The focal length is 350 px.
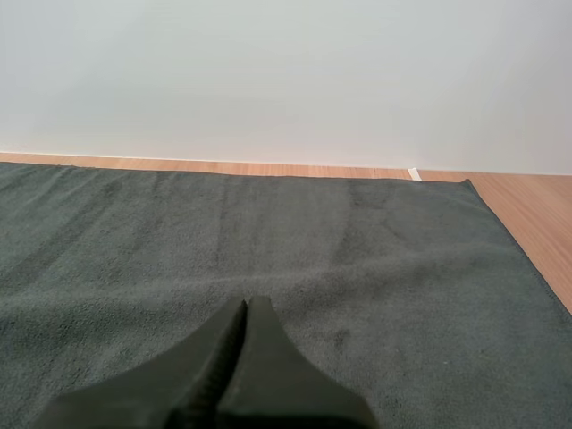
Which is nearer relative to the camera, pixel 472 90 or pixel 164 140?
pixel 472 90

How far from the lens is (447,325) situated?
0.268 meters

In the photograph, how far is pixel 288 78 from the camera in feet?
1.366

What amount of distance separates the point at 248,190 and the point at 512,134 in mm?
345

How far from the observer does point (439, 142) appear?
455 millimetres

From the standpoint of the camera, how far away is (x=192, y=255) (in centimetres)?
32.8

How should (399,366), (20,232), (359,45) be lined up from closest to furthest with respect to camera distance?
(399,366)
(20,232)
(359,45)

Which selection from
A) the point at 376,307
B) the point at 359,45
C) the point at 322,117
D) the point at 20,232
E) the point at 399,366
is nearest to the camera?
the point at 399,366

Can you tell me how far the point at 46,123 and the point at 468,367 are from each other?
55.7cm

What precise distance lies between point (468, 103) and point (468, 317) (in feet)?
0.906

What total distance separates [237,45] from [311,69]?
89mm

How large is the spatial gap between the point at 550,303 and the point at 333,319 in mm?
185

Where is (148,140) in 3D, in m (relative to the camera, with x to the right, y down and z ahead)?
(-0.192, -0.104, 0.474)

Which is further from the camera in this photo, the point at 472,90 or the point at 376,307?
the point at 472,90

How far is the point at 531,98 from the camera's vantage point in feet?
1.366

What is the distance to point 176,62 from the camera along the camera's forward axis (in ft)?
1.345

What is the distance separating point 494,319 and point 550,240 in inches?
5.79

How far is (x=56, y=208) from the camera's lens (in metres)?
0.378

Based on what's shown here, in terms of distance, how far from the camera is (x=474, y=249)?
0.343 meters

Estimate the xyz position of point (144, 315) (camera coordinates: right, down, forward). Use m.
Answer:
(-0.112, 0.077, 0.269)

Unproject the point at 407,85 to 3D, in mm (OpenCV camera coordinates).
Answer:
(143, -158, 414)

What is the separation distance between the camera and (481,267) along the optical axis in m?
0.322

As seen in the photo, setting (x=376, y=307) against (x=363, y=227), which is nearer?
(x=376, y=307)
